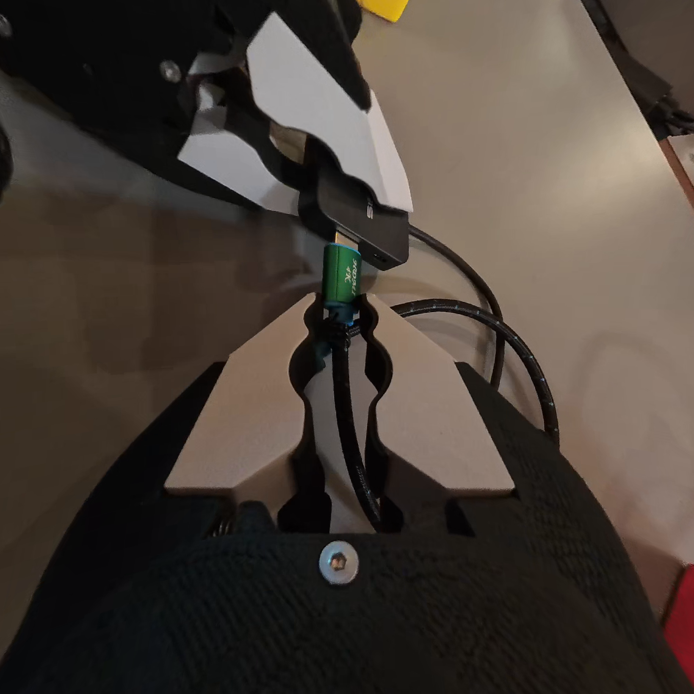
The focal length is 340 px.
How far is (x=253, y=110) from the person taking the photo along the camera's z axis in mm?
135

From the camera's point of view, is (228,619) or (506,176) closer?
(228,619)

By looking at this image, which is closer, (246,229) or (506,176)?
(246,229)

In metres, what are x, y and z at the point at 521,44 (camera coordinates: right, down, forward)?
(0.145, -0.253, 0.271)

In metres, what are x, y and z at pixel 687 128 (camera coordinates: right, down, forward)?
(0.351, -0.227, 0.344)

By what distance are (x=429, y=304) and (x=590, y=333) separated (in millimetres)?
135

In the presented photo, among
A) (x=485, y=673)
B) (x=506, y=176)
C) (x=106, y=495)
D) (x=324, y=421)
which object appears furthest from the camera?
(x=506, y=176)

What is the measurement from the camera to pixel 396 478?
0.072m

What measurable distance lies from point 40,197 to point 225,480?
15.1cm

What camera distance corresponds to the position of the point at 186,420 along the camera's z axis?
0.258 feet

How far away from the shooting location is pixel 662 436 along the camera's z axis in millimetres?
232

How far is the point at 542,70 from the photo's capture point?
0.273 m

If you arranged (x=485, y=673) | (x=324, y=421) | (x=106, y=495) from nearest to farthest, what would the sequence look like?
(x=485, y=673) → (x=106, y=495) → (x=324, y=421)

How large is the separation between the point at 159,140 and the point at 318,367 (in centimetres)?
10.5

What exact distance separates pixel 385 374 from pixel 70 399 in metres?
0.118

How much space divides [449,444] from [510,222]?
0.667 ft

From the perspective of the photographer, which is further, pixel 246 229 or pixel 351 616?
pixel 246 229

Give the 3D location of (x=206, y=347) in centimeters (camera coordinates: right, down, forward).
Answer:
(-6.1, 0.0, 14.7)

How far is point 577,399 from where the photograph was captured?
21.4 cm

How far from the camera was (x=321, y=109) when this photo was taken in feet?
0.369

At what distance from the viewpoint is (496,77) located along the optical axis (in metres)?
0.251

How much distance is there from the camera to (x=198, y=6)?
3.29 inches

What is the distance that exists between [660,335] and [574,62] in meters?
0.250
